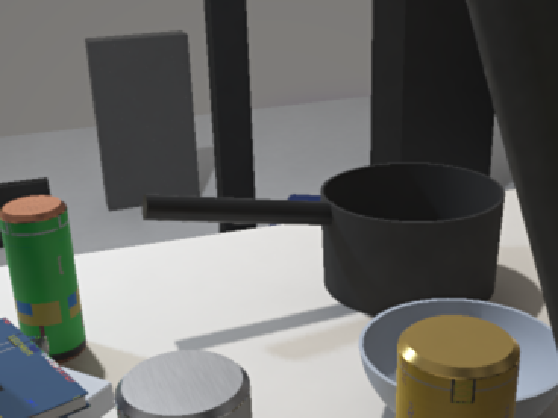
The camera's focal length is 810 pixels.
Question: Which object lies further away from the lens, the point at (492, 37) or the pot at (376, 247)?
Answer: the pot at (376, 247)

Question: Which one is closer up, the point at (398, 276) or the point at (507, 230)?
Answer: the point at (398, 276)

Question: Between the point at (545, 259) and the point at (68, 326), which is further from where the shot was taken?
Answer: the point at (68, 326)

Question: Depth reading at the point at (404, 355)?
Answer: 0.435 m

Question: distance the pot at (376, 247) and the point at (398, 276)
Answer: 0.032 m

Question: how far the point at (492, 37) from the point at (507, 230)
Answer: 0.705 m

Question: Range to the point at (250, 376)?
Answer: 0.638 m

